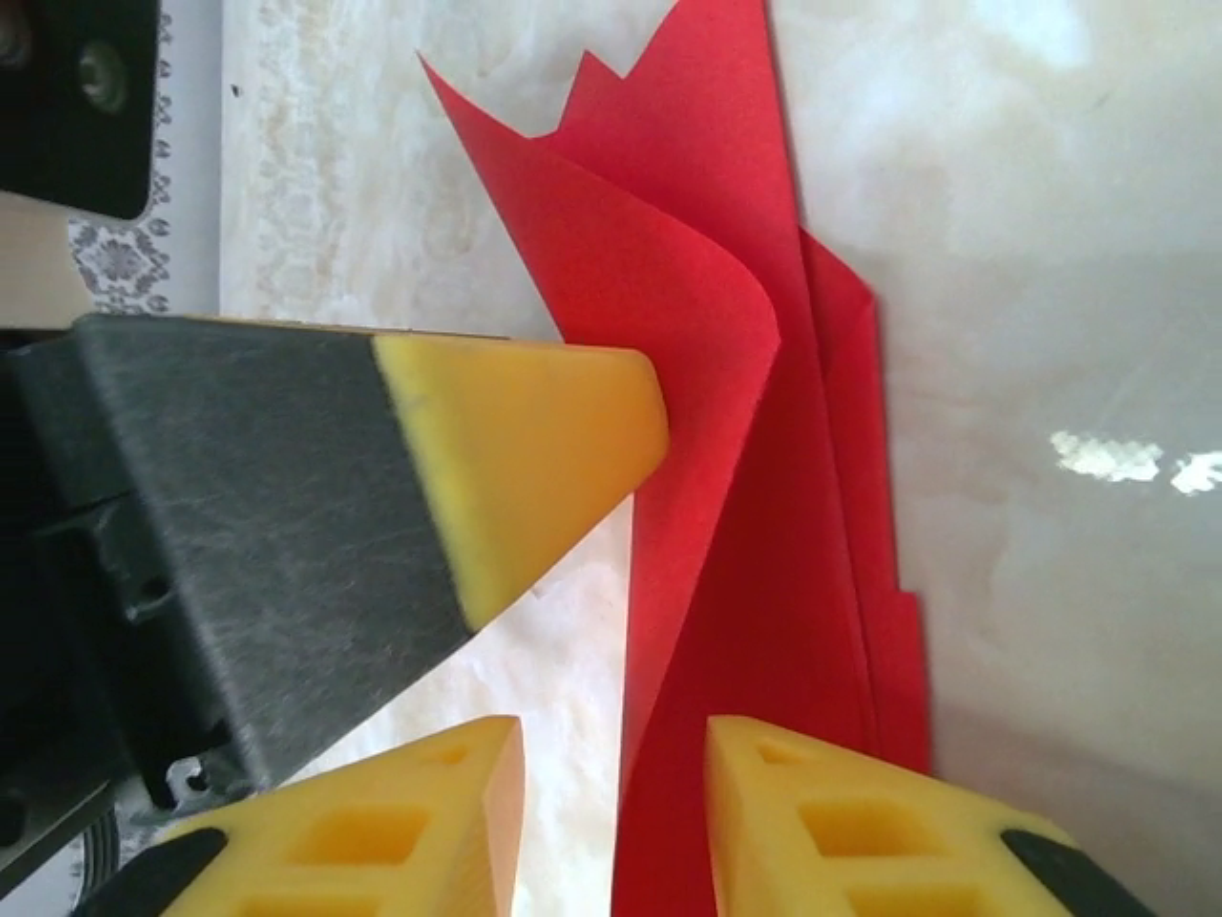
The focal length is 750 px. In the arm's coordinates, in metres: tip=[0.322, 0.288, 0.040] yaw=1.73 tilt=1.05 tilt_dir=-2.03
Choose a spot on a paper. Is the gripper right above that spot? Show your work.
Paper: at (652, 214)
Where the gripper would land: (768, 717)
Error right in the image ~ -0.017 m
Error up in the image ~ 0.080 m
Image right, in the arm's axes = (cos(yaw), sin(yaw)) = (cos(1.73), sin(1.73)) = (-0.159, 0.987)
Image up, in the arm's axes = (-sin(yaw), cos(yaw)) = (-0.987, -0.159)
Move = error right * image right + error up * image up = -0.017 * (-0.159, 0.987) + 0.080 * (-0.987, -0.159) = (-0.076, -0.029) m
Goal = tip + move = (0.322, 0.288) + (-0.076, -0.029) = (0.246, 0.259) m
Length of the move = sqrt((-0.076)**2 + (-0.029)**2) = 0.081 m
Lined up (within 0.02 m)? 0.081 >= 0.02, so no
